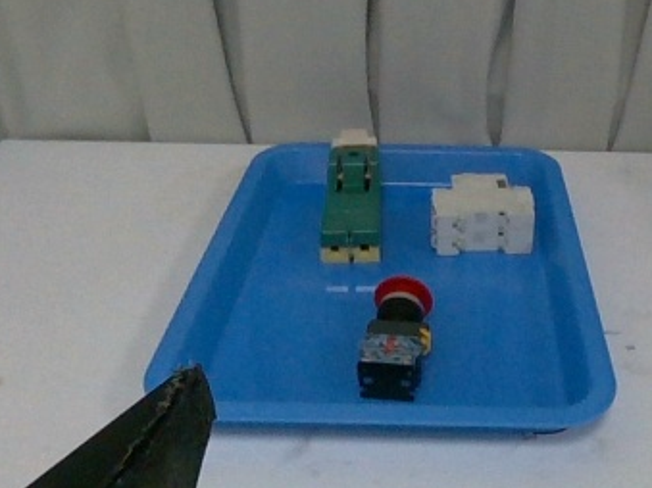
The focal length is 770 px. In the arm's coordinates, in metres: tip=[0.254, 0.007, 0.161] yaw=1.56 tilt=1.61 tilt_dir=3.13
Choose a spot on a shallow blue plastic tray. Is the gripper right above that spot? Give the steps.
Shallow blue plastic tray: pixel (270, 323)
Going straight down, the gripper lands: below the picture
Error right in the picture ≈ -0.119 m
Error up in the picture ≈ 0.347 m
Picture right, in the arm's axes = (cos(yaw), sin(yaw)) = (cos(1.56), sin(1.56)) = (0.011, 1.000)
Picture up, in the arm's axes = (-sin(yaw), cos(yaw)) = (-1.000, 0.011)
Move = error right · picture right + error up · picture up = -0.119 · (0.011, 1.000) + 0.347 · (-1.000, 0.011) = (-0.348, -0.115) m
Goal = tip + move = (0.254, 0.007) + (-0.348, -0.115) = (-0.094, -0.108) m
Distance to move = √((-0.348)² + (-0.115)²) = 0.367 m
Lined up (within 0.02 m)? 0.367 ≥ 0.02, so no
